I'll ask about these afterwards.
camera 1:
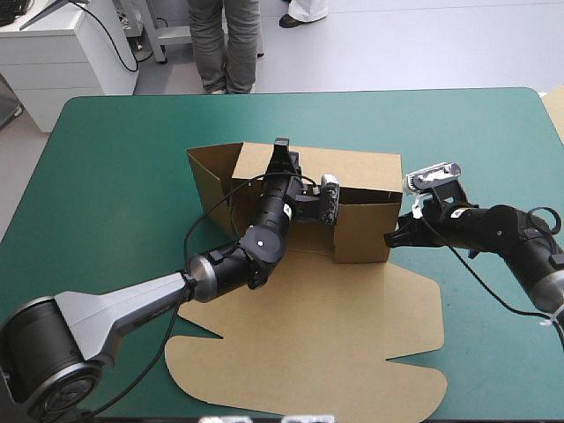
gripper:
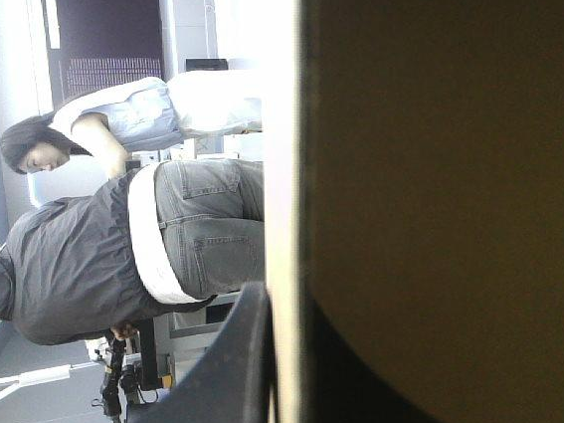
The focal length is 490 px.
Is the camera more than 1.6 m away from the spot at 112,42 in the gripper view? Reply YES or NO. YES
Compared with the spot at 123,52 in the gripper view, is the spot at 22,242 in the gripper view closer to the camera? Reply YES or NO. YES
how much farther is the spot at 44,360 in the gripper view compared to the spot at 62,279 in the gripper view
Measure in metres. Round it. 2.2 m
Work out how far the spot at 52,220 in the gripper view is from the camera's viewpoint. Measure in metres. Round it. 1.3 m
